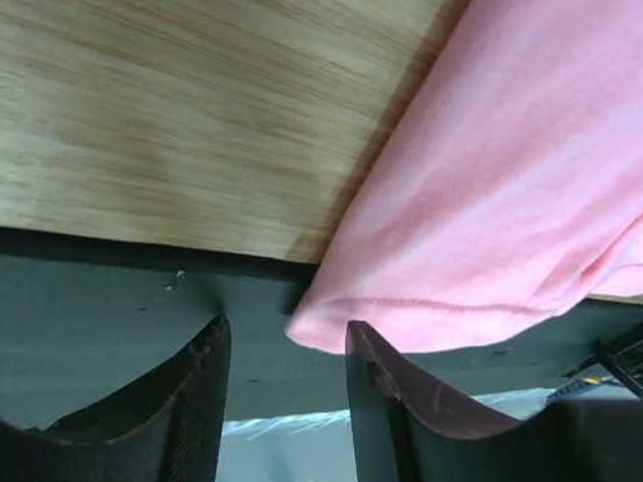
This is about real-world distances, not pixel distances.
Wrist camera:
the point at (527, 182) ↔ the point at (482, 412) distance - 7.2 cm.
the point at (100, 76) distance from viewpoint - 7.6 cm.
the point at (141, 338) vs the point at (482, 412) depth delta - 6.0 cm.
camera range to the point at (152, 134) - 8.8 cm.
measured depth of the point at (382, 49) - 8.9 cm.
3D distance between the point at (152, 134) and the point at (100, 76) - 1.4 cm.
